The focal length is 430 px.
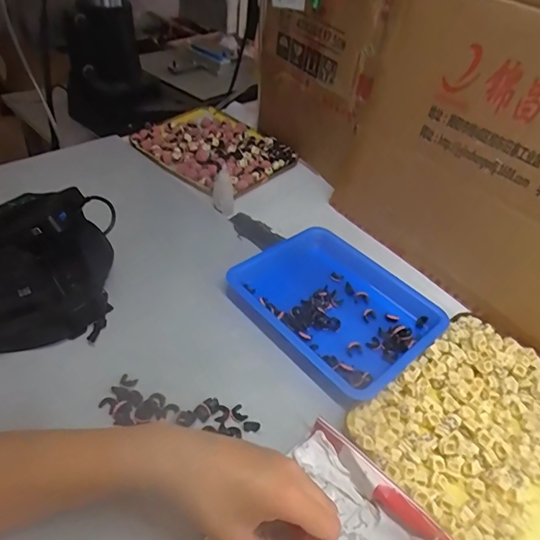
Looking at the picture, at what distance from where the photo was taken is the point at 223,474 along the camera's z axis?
0.287 m

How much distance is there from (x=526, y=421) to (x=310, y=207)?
0.392 meters

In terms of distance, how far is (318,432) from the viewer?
1.258 feet

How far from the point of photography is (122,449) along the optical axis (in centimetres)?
29.1

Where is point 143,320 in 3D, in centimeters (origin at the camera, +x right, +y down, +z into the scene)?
(-14.2, 5.7, 48.2)

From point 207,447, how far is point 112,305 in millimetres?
232

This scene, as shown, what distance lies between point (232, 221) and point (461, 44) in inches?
13.98

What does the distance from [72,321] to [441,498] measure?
38.3 cm

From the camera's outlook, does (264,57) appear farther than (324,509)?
Yes

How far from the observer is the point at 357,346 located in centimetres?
46.8

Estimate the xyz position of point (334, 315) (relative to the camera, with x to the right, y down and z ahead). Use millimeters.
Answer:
(74, 53, 495)

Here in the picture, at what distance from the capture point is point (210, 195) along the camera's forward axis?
0.658 meters

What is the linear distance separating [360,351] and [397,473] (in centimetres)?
13.2

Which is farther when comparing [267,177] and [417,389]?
[267,177]

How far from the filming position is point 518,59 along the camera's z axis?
431 mm

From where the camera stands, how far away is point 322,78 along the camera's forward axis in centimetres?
62.0

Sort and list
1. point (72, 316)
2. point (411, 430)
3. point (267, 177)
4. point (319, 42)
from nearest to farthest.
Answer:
point (411, 430), point (72, 316), point (319, 42), point (267, 177)

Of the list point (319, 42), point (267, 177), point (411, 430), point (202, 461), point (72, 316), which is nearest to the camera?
point (202, 461)

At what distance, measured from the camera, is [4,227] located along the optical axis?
43.3 centimetres

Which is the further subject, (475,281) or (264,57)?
(264,57)

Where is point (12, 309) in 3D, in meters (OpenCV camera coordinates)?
(-0.245, 0.037, 0.409)

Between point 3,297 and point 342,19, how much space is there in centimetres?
51.5

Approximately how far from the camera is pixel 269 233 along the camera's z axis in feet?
1.985
